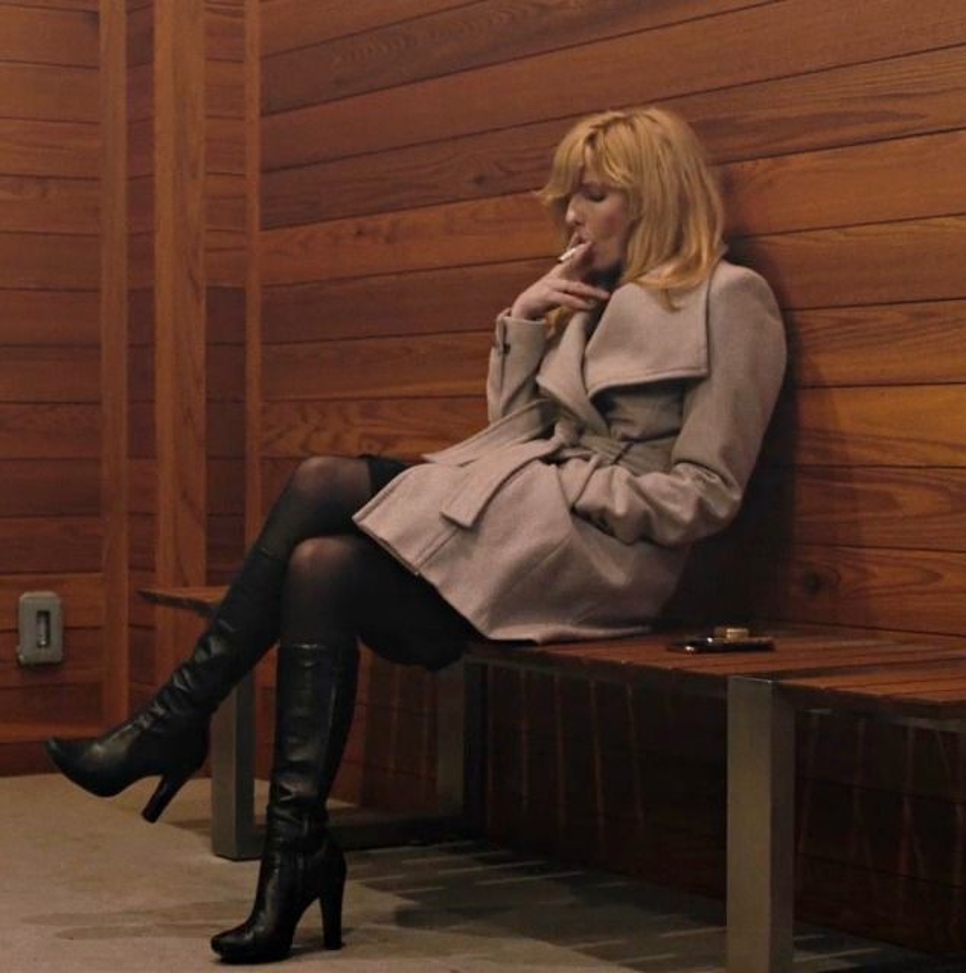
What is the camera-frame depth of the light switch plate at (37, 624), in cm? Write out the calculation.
Edges: (40, 590), (40, 666)
True size across the view ≈ 14.1 cm
Size in pixels = 666 - 590 = 76 px
Focal length ≈ 3570 px
Distance = focal length × true size / size in pixels = 3570 × 14.1 / 76 = 662.3 cm
